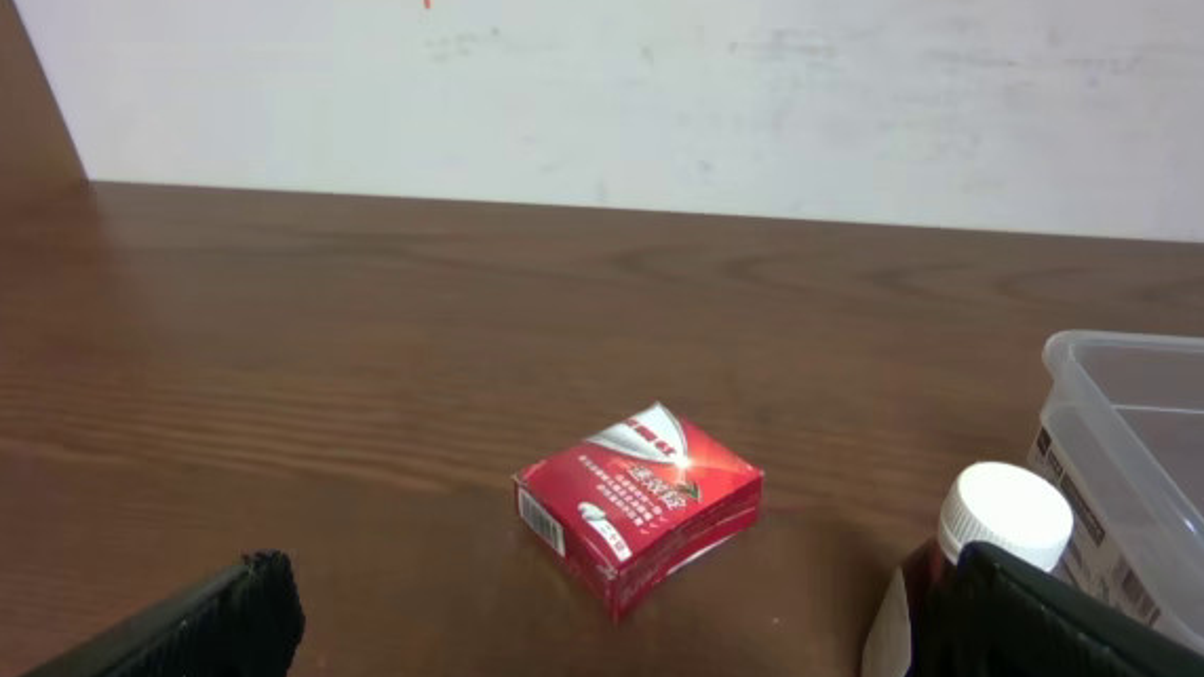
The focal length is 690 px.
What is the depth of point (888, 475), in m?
0.348
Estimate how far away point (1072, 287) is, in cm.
52.0
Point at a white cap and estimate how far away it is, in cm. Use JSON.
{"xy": [1008, 509], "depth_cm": 18.2}
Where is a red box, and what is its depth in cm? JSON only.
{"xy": [648, 494], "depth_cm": 28.2}
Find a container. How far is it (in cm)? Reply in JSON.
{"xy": [1196, 538], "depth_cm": 20.1}
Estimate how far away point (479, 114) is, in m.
0.606
